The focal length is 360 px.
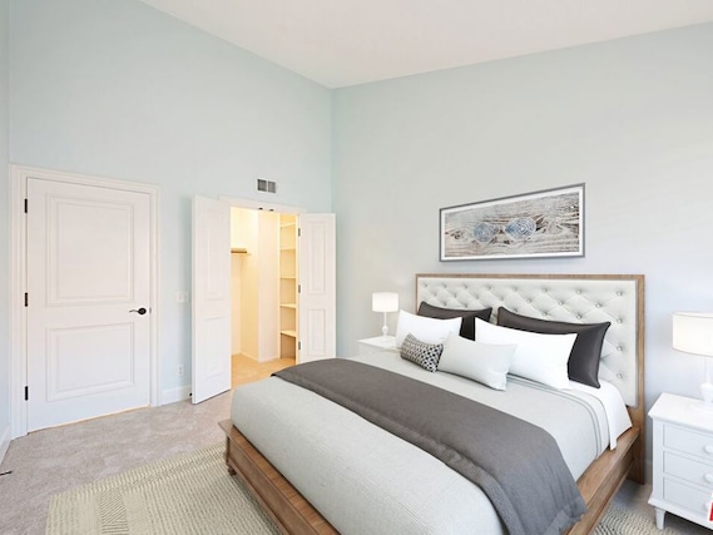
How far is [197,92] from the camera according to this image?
3799 millimetres

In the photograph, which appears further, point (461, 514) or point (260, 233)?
point (260, 233)

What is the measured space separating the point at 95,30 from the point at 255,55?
1522 mm

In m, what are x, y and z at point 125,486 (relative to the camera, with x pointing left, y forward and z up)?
(1.42, 2.27, -1.36)

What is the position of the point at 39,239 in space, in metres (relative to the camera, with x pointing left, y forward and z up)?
(2.59, 3.03, 0.23)

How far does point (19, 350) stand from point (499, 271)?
4.01 metres

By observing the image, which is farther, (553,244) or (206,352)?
(206,352)

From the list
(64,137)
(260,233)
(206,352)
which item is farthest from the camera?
(260,233)

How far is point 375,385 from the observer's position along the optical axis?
2.12 m

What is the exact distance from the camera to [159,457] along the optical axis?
2616mm

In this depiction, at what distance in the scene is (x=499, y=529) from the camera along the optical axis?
3.99ft

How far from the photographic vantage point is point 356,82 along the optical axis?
444 cm

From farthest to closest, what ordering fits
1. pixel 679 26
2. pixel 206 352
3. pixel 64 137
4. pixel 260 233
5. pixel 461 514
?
pixel 260 233, pixel 206 352, pixel 64 137, pixel 679 26, pixel 461 514

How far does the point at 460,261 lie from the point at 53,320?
11.8ft

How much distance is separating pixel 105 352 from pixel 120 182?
1.56 meters

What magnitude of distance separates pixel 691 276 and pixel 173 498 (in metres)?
3.45

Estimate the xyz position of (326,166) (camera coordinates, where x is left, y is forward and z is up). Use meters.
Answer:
(0.40, 4.88, 1.37)

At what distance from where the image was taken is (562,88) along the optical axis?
9.12 feet

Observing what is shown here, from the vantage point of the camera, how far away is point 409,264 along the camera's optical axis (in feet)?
13.0

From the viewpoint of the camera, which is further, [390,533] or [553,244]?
[553,244]

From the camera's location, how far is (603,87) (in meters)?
2.57

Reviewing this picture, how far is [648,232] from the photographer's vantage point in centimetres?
238

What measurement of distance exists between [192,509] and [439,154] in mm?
3462
